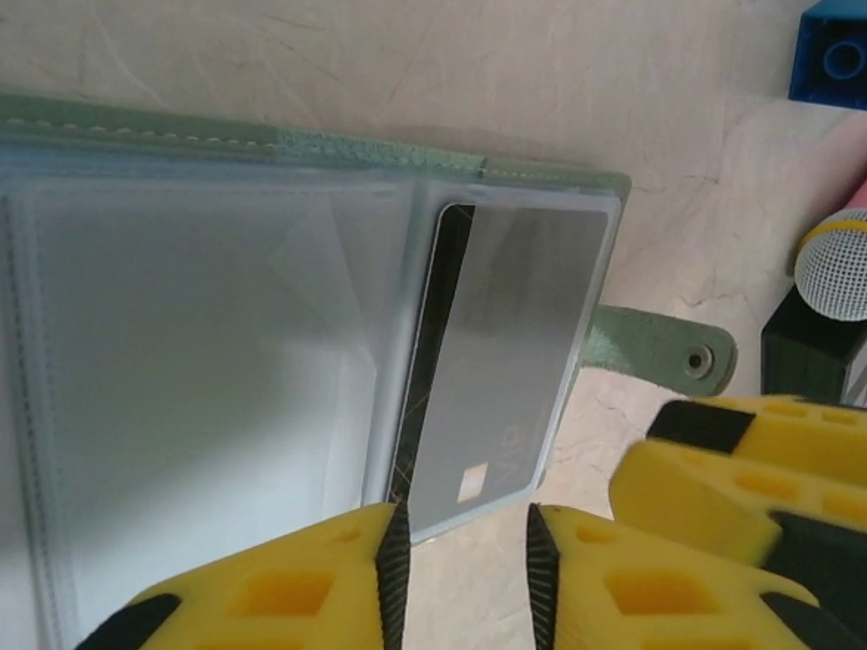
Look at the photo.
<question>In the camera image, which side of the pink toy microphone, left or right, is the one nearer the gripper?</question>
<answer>Left</answer>
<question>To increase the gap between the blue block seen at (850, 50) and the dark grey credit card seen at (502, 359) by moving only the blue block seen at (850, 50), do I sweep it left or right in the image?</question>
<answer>Right</answer>
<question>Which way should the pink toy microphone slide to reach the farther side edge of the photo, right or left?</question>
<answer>Left</answer>
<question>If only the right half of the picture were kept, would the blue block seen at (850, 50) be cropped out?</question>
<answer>No</answer>
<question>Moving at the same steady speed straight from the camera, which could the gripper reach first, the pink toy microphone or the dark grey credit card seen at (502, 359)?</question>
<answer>The dark grey credit card</answer>
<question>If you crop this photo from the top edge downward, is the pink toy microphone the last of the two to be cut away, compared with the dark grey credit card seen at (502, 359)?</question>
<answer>No</answer>
